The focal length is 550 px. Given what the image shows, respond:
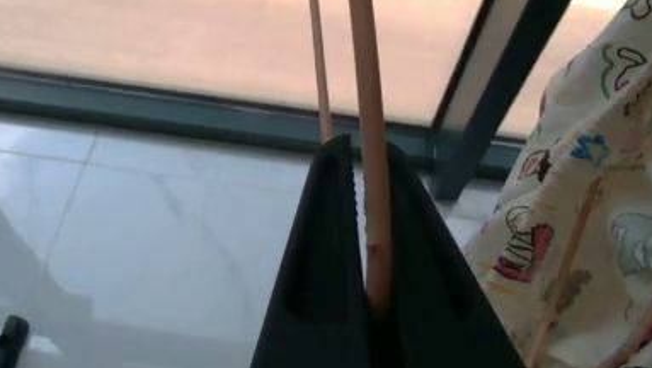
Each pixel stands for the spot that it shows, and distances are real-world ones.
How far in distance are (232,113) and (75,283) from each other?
1.453 ft

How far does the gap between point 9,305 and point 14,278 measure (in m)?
0.05

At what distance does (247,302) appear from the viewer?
978mm

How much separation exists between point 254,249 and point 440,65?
1.640ft

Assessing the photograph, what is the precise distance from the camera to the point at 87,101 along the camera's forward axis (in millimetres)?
1105

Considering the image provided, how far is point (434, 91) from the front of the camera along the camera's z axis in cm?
110.8

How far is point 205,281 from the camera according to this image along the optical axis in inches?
38.81

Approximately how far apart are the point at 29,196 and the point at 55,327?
0.854 ft

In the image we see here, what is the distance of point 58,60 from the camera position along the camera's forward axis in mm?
1137

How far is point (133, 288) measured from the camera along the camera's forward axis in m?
0.97

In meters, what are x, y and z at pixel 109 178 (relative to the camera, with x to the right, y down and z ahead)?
(-0.419, -0.012, 1.057)

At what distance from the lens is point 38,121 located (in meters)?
1.10

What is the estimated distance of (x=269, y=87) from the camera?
1164 millimetres

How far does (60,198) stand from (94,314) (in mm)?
238

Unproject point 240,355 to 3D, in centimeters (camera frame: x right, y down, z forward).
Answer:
(-14.6, 29.3, 94.9)

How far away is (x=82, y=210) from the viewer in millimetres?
1021

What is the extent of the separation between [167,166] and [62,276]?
10.94 inches

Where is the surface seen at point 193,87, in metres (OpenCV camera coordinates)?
(-0.283, -0.206, 1.165)
